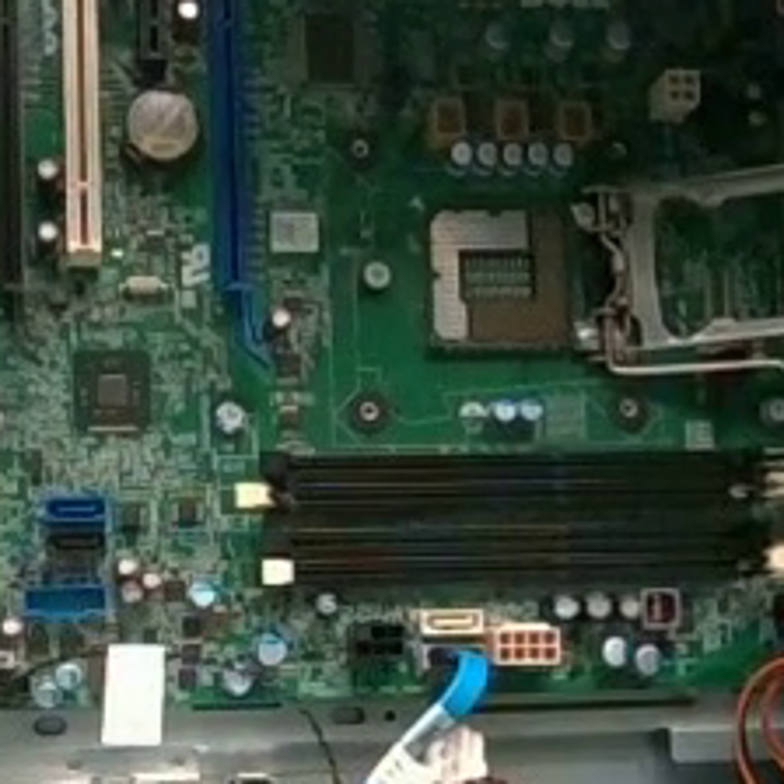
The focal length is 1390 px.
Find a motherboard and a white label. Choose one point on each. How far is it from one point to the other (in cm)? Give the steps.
Motherboard: at (393, 257), depth: about 39.7 cm
White label: at (138, 663), depth: about 32.8 cm
Difference across the image: about 13.2 cm
Depth difference = 39.7 - 32.8 = 6.9 cm
Straight-line distance = sqrt(difference across the image^2 + depth difference^2) = sqrt(13.2^2 + 6.9^2) = 14.9 cm
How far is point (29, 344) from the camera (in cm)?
38.7
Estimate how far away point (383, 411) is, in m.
0.394
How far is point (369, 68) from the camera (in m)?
0.398
